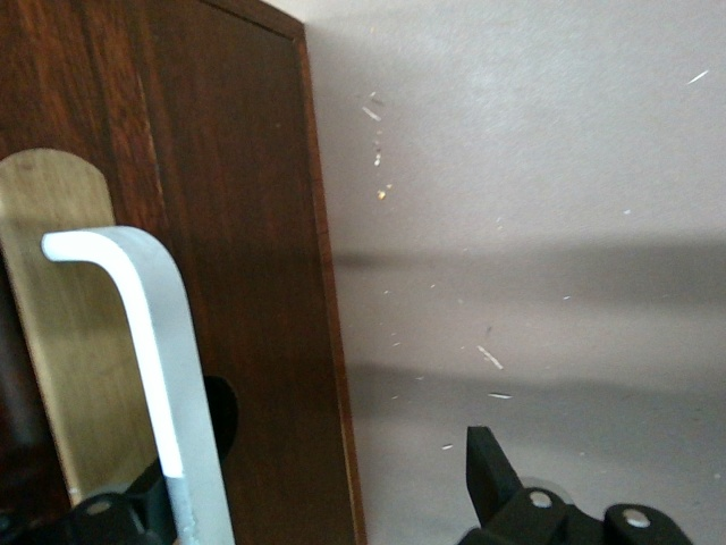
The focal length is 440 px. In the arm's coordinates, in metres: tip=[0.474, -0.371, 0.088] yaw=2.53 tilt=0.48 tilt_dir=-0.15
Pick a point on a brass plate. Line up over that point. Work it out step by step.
Brass plate: at (57, 341)
Spot straight below the gripper: (421, 340)
Error right in the image ≈ -0.052 m
Error up in the image ≈ 0.059 m
Image right, in the arm's axes = (cos(yaw), sin(yaw)) = (cos(2.53), sin(2.53)) = (-0.819, 0.574)
Image up, in the arm's axes = (-sin(yaw), cos(yaw)) = (-0.574, -0.819)
Move = error right · image right + error up · image up = -0.052 · (-0.819, 0.574) + 0.059 · (-0.574, -0.819) = (0.009, -0.078) m
Goal = tip + move = (0.474, -0.371) + (0.009, -0.078) = (0.483, -0.449) m
Length of the move = √(0.009² + (-0.078)²) = 0.079 m
Lined up already (within 0.02 m)? 0.079 ≥ 0.02, so no
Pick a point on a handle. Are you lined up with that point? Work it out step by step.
Handle: at (169, 376)
Spot straight below the gripper: (421, 340)
Error right in the image ≈ -0.017 m
Error up in the image ≈ 0.053 m (measured in the arm's xy plane; from this camera angle, the point appears below the landing spot)
Image right, in the arm's axes = (cos(yaw), sin(yaw)) = (cos(2.53), sin(2.53)) = (-0.819, 0.574)
Image up, in the arm's axes = (-sin(yaw), cos(yaw)) = (-0.574, -0.819)
Move = error right · image right + error up · image up = -0.017 · (-0.819, 0.574) + 0.053 · (-0.574, -0.819) = (-0.016, -0.053) m
Goal = tip + move = (0.474, -0.371) + (-0.016, -0.053) = (0.458, -0.424) m
Length of the move = √((-0.016)² + (-0.053)²) = 0.055 m
Lined up (within 0.02 m)? 0.055 ≥ 0.02, so no
